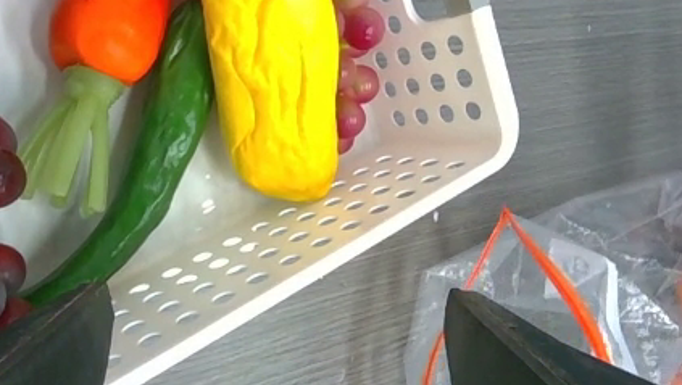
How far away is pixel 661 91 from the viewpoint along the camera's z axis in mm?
511

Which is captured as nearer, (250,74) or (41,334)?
(41,334)

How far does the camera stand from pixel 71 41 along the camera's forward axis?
243mm

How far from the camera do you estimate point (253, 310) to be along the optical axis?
236 millimetres

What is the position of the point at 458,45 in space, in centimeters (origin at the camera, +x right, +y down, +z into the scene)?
(5.0, -6.4, 30.8)

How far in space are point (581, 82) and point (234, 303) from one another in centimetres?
31.1

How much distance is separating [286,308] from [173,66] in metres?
0.13

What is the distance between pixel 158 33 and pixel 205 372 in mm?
155

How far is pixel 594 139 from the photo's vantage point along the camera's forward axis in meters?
0.47

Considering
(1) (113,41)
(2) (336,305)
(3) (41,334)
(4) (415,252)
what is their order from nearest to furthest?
(3) (41,334), (1) (113,41), (2) (336,305), (4) (415,252)

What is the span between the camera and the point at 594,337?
370mm

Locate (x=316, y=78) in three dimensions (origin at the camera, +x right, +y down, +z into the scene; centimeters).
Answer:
(-1.0, -4.4, 26.7)

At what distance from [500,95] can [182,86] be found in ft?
0.44

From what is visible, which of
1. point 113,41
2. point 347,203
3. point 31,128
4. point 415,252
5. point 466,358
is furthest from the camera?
point 415,252

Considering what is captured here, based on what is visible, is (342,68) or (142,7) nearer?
(142,7)

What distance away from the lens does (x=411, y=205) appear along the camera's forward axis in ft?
0.90

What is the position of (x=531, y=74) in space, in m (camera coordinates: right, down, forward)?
(0.114, -0.071, 0.433)

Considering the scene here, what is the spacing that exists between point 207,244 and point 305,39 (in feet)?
0.33

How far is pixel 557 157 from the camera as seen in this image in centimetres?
45.1

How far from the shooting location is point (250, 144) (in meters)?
0.28

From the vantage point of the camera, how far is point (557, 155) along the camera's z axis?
45.1cm

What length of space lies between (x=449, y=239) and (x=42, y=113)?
23.0cm

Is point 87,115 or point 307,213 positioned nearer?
point 87,115
